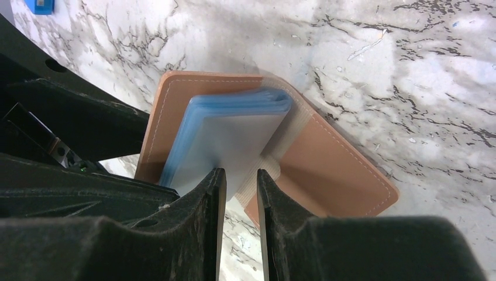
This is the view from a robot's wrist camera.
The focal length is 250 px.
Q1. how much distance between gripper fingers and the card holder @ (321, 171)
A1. 1.9 inches

